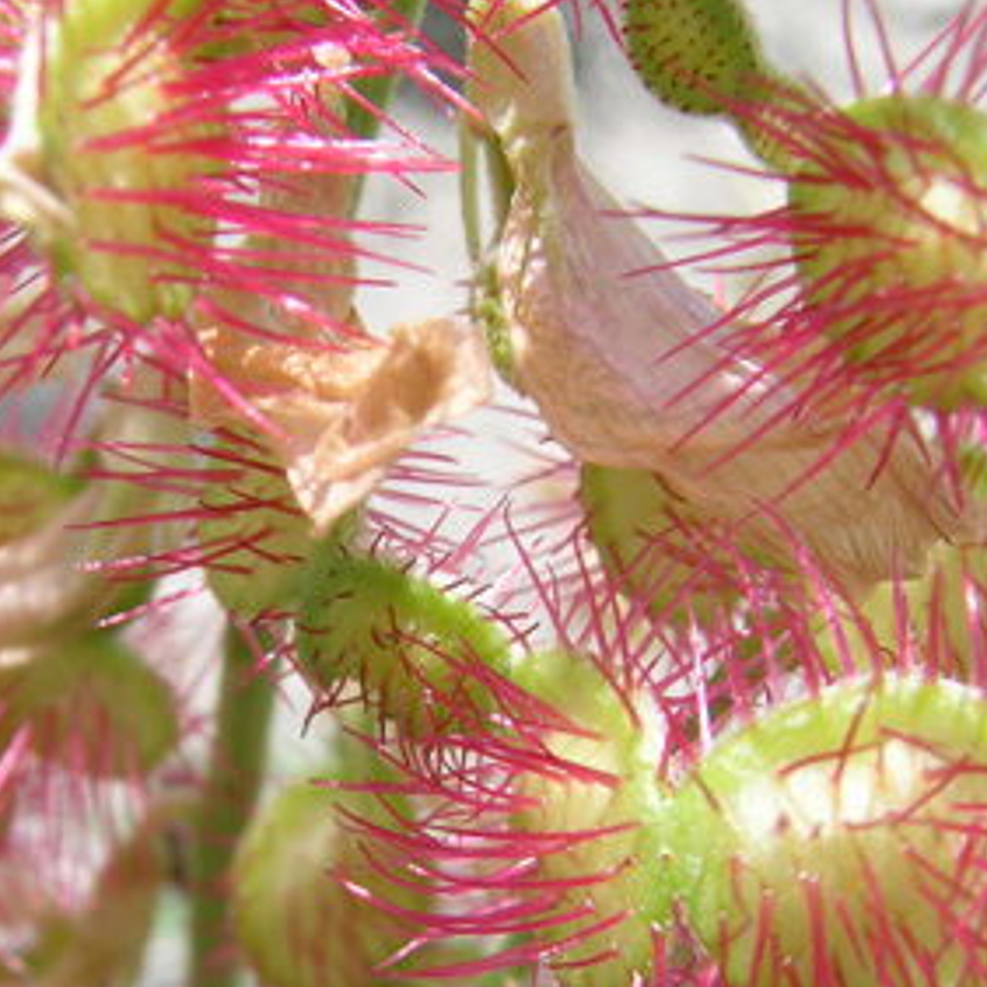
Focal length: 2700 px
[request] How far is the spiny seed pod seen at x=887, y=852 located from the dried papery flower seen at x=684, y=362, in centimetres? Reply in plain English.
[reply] A straight line from the spiny seed pod seen at x=887, y=852 to the dried papery flower seen at x=684, y=362 would be 1.0 cm long.
